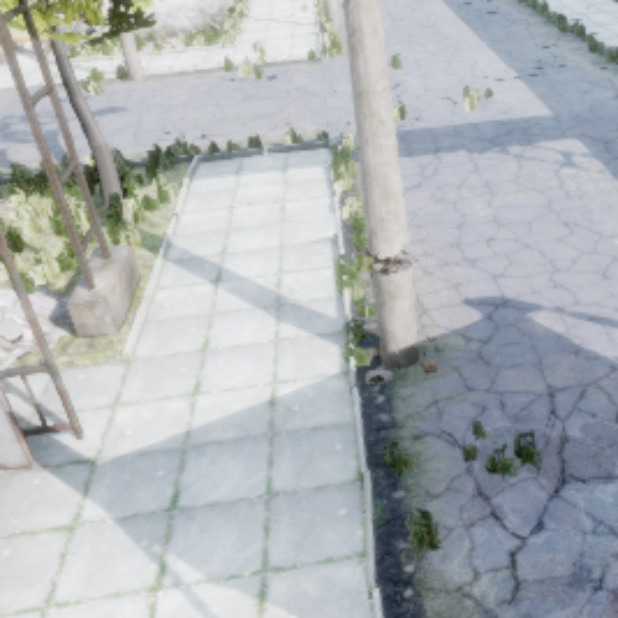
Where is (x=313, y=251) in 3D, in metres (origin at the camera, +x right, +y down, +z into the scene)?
(0.17, -1.00, 12.93)

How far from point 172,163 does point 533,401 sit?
11287 mm

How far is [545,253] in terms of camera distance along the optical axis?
38.3ft

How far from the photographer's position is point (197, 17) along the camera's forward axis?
30064mm

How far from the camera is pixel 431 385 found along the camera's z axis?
9.24m

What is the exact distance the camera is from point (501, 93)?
19.4m

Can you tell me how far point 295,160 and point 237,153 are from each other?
145cm

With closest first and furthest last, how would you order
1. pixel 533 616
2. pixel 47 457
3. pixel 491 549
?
pixel 533 616
pixel 491 549
pixel 47 457

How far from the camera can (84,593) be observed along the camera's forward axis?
746 cm

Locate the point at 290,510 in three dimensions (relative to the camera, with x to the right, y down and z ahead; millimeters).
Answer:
(-133, 2098, 7865)

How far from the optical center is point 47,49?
30.3m

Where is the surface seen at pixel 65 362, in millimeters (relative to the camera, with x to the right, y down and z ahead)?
(-3257, 740, 11061)

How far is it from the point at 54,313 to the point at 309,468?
570cm

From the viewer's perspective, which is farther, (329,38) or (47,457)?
(329,38)

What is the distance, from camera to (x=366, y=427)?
28.8 ft

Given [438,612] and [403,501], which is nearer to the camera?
[438,612]

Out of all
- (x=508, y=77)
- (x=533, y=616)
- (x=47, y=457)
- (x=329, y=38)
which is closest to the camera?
(x=533, y=616)

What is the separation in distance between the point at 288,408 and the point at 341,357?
45.9 inches

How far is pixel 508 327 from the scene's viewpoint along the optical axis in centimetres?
1004

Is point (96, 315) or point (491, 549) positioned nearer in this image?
point (491, 549)

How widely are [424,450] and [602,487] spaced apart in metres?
1.99

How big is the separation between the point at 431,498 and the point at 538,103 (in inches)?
545

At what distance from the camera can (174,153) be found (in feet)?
58.6
